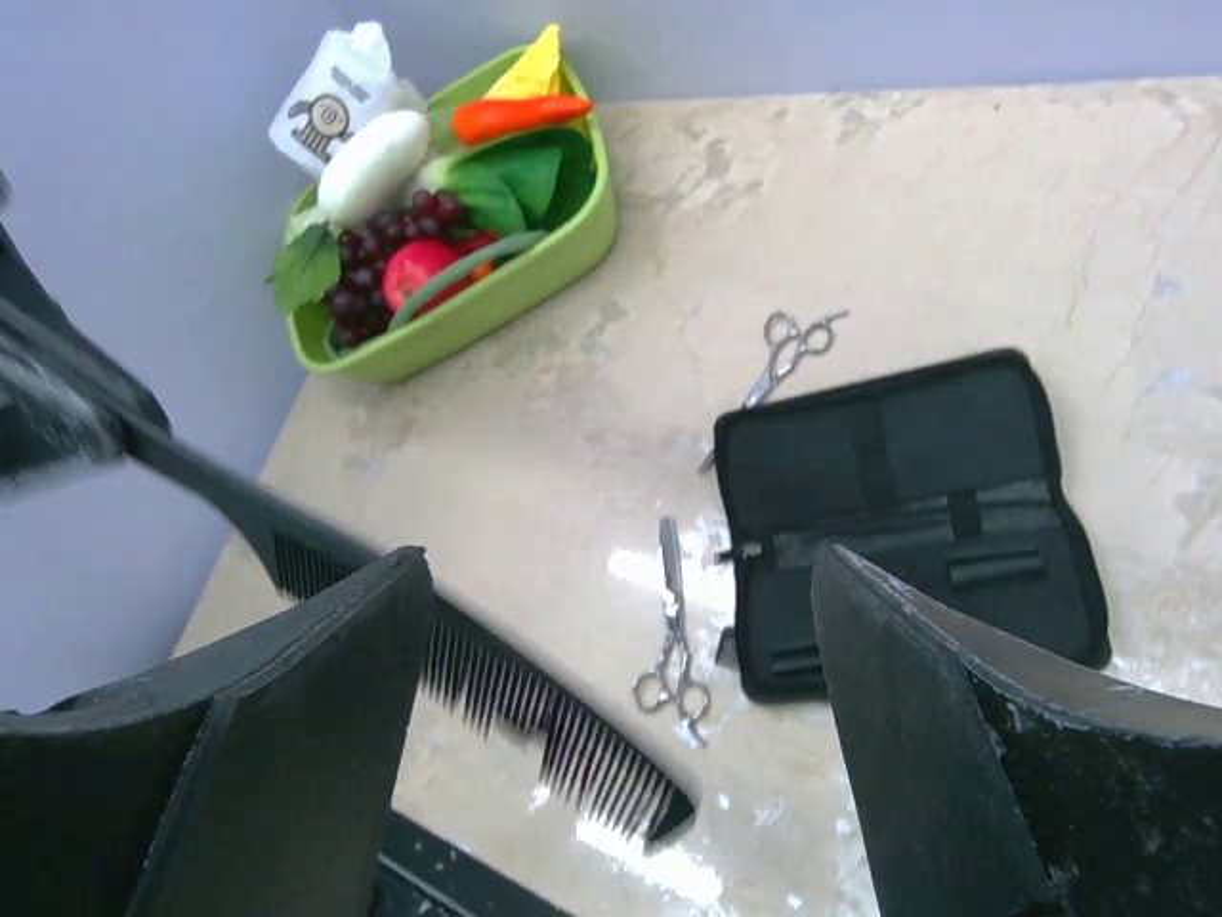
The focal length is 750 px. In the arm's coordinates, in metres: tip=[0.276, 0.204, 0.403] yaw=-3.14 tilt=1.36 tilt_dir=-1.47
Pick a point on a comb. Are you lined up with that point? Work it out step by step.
Comb: at (485, 679)
Going straight down, the gripper lands at: (880, 751)
Error right in the image ≈ -0.033 m
Error up in the image ≈ -0.019 m, after correcting for the viewing angle (in raw pixels, the point is above the landing spot)
Image right, in the arm's axes = (cos(yaw), sin(yaw)) = (cos(-3.14), sin(-3.14)) = (-1.000, -0.002)
Image up, in the arm's axes = (-sin(yaw), cos(yaw)) = (0.002, -1.000)
Move = error right * image right + error up * image up = -0.033 * (-1.000, -0.002) + (-0.019) * (0.002, -1.000) = (0.033, 0.019) m
New position = tip + move = (0.276, 0.204) + (0.033, 0.019) = (0.309, 0.223) m
Length of the move = sqrt(0.033^2 + 0.019^2) = 0.038 m
Lined up (within 0.02 m)? 0.038 >= 0.02, so no
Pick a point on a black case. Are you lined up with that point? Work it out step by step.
Black case: at (923, 469)
Going straight down, the gripper lands at: (880, 751)
Error right in the image ≈ 0.055 m
Error up in the image ≈ 0.177 m
Image right, in the arm's axes = (cos(yaw), sin(yaw)) = (cos(-3.14), sin(-3.14)) = (-1.000, -0.002)
Image up, in the arm's axes = (-sin(yaw), cos(yaw)) = (0.002, -1.000)
Move = error right * image right + error up * image up = 0.055 * (-1.000, -0.002) + 0.177 * (0.002, -1.000) = (-0.055, -0.177) m
New position = tip + move = (0.276, 0.204) + (-0.055, -0.177) = (0.221, 0.027) m
Length of the move = sqrt((-0.055)^2 + (-0.177)^2) = 0.185 m
Lined up (within 0.02 m)? 0.185 >= 0.02, so no
